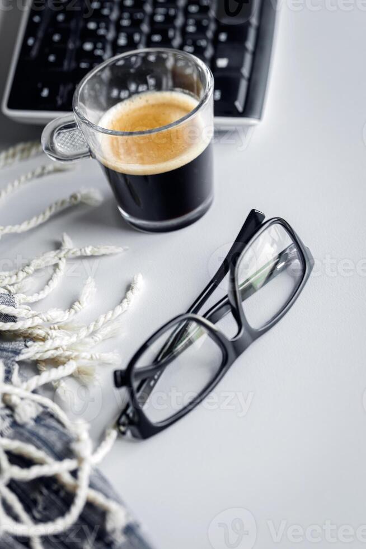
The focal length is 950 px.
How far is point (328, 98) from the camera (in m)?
0.54
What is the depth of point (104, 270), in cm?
49.2
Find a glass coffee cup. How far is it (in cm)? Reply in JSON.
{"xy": [144, 135], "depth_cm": 45.3}
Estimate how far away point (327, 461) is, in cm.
41.3
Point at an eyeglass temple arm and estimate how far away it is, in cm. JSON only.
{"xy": [216, 278], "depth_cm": 47.1}
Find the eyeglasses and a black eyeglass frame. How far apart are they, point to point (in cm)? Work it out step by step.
Eyeglasses: pixel (203, 335), depth ~ 45.2 cm
Black eyeglass frame: pixel (208, 322), depth ~ 43.8 cm
Difference in the image plane ~ 0.7 cm
Depth difference = 45.2 - 43.8 = 1.4 cm
Distance = sqrt(difference in the image plane**2 + depth difference**2) = sqrt(0.7**2 + 1.4**2) = 1.6 cm
